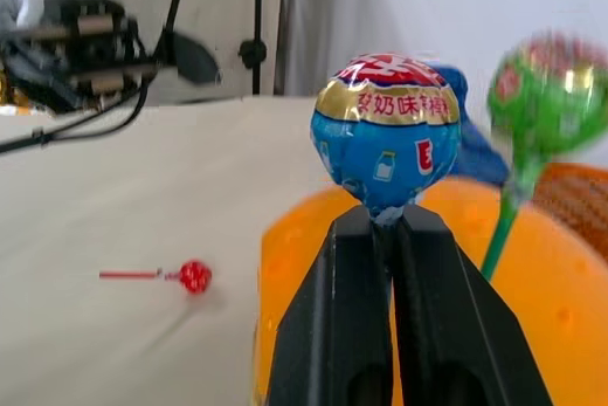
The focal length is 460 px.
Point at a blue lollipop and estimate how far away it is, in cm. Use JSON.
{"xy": [386, 136], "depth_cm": 8.4}
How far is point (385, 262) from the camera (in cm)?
8.3
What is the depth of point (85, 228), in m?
0.388
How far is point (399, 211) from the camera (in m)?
0.089
